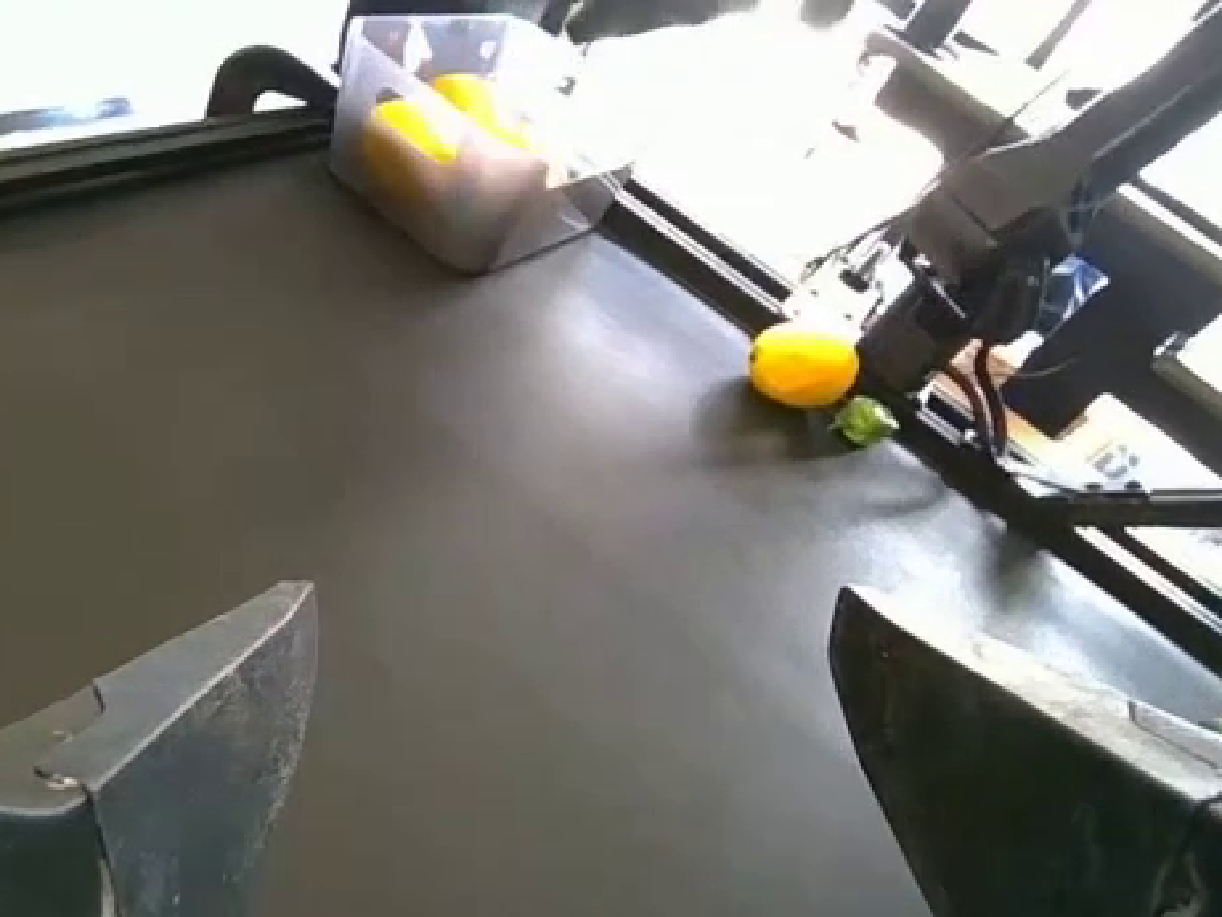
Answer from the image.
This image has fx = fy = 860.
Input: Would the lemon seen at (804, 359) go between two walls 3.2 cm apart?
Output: No
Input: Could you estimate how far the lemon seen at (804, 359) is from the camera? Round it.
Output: 52 cm
